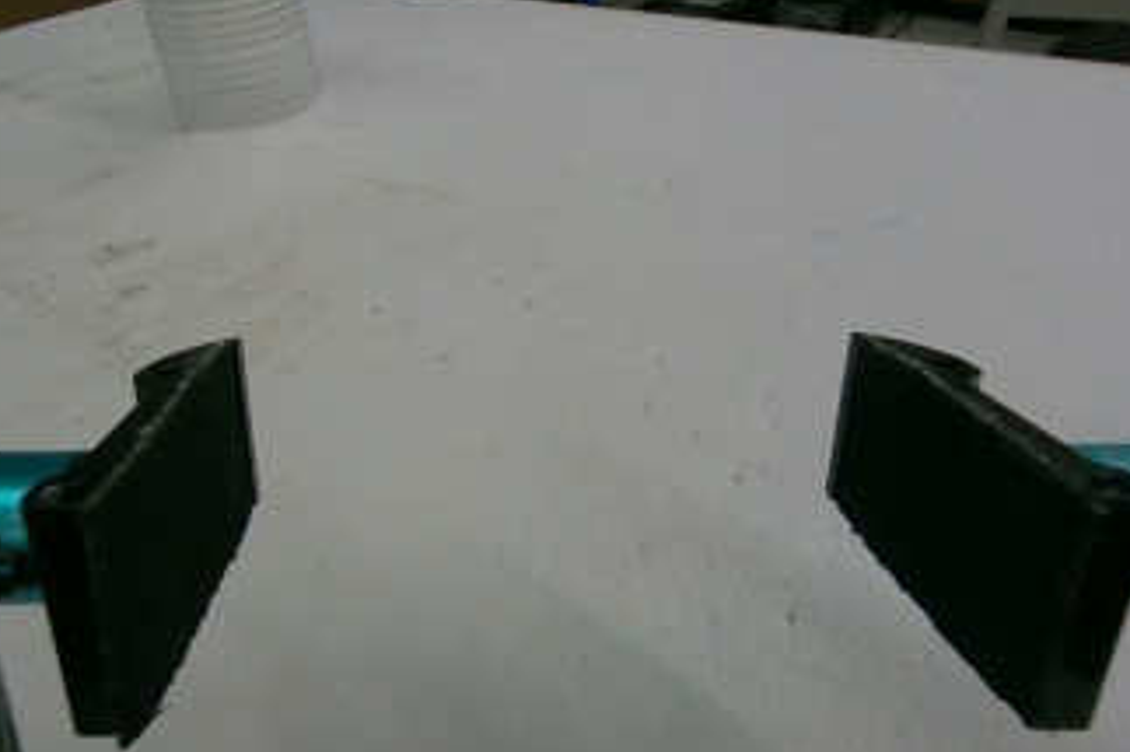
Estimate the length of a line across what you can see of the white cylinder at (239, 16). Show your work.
Physical size ≈ 6.5 cm
Opposite edges: (152, 34), (300, 4)
Size in pixels = sqrt((300 - 152)^2 + (34 - 4)^2) = 151 px
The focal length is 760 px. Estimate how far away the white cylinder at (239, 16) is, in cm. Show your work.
Depth = focal length * physical size / size in pixels = 760 * 6.5 / 151 = 32.7 cm
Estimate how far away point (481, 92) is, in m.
0.359
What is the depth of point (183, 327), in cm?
22.4
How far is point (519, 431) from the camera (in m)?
0.179
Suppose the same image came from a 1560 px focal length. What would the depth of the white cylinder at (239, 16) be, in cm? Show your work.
Depth = focal length * physical size / size in pixels = 1560 * 6.5 / 151 = 67.2 cm
